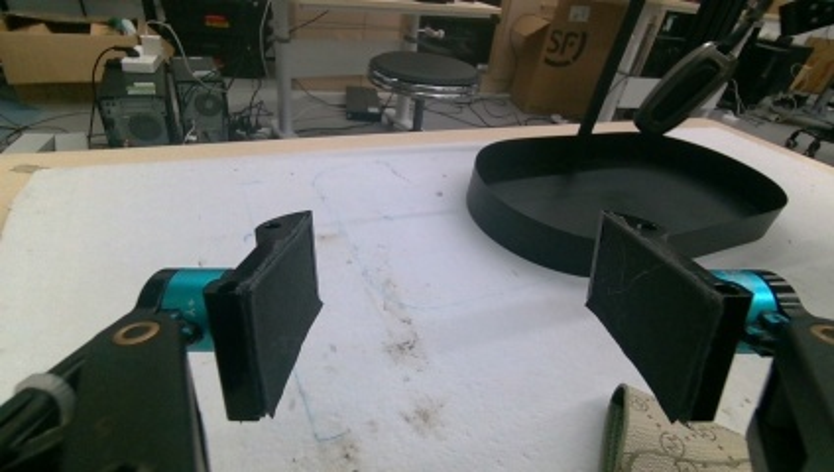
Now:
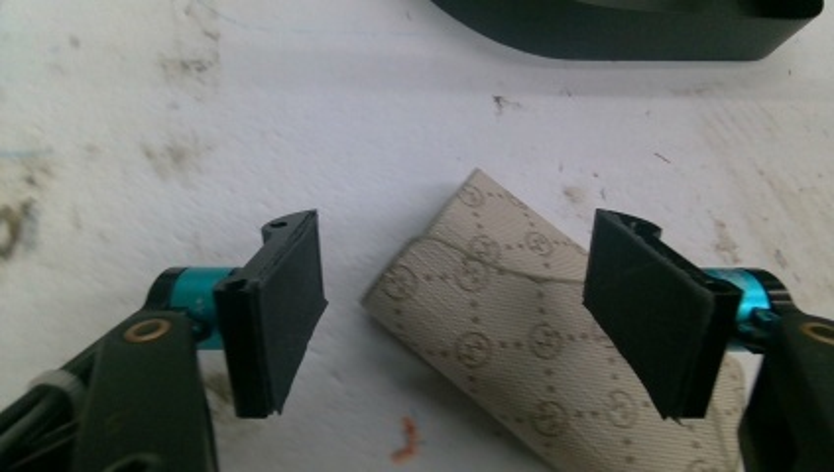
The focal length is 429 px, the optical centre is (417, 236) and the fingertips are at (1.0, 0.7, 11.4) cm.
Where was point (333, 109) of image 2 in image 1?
[502, 355]
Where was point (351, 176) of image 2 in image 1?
[537, 404]
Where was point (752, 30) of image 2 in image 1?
[750, 223]
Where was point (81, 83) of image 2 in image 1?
[347, 376]
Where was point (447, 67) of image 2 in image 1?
[558, 304]
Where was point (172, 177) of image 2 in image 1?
[428, 434]
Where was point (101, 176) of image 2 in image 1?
[385, 442]
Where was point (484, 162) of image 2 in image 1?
[619, 372]
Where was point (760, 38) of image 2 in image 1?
[757, 227]
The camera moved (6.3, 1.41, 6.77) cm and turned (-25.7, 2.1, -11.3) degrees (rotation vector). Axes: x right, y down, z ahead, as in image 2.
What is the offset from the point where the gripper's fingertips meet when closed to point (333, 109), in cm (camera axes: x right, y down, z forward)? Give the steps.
Same point in image 1: (502, 355)
Lens distortion: small
With the camera's turn undone = (502, 355) rotated by (25.7, -2.1, 11.3) degrees = (478, 172)
Parallax in x = 478 − 333 = 145 px
Pixels from centre = 478 − 417 = 61 px
Depth = (focal length × move right − pixels from centre × move ahead) / parallax = (429 × 6.3 − 61 × 6.77) / 145 = (2702.7 − 412.97) / 145 = 2289.73 / 145 = 15.8 cm
Right of the camera = (x − centre x) × depth / focal length = (333 − 417) × 15.8 / 429 = -3.1 cm
Down from the camera = (y − centre y) × depth / focal length = (109 − 236) × 15.8 / 429 = -4.7 cm
From the fingertips = (right, down, depth) − fingertips = (-3.1, -4.7, 15.8) − (1.0, 0.7, 11.4) = (-4.1, -5.4, 4.4) cm
Between the fingers? no
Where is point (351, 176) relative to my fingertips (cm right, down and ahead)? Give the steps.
Same point in image 1: (537, 404)
Lens distortion: small
With the camera's turn undone = (537, 404) rotated by (25.7, -2.1, 11.3) degrees = (498, 221)
Parallax in x = 498 − 351 = 147 px
Pixels from centre = 498 − 417 = 81 px
Depth = (focal length × move right − pixels from centre × move ahead) / parallax = (429 × 6.3 − 81 × 6.77) / 147 = (2702.7 − 548.37) / 147 = 2154.33 / 147 = 14.7 cm
Right of the camera = (x − centre x) × depth / focal length = (351 − 417) × 14.7 / 429 = -2.3 cm
Down from the camera = (y − centre y) × depth / focal length = (176 − 236) × 14.7 / 429 = -2.1 cm
From the fingertips = (right, down, depth) − fingertips = (-2.3, -2.1, 14.7) − (1.0, 0.7, 11.4) = (-3.3, -2.8, 3.3) cm
Between the fingers? no
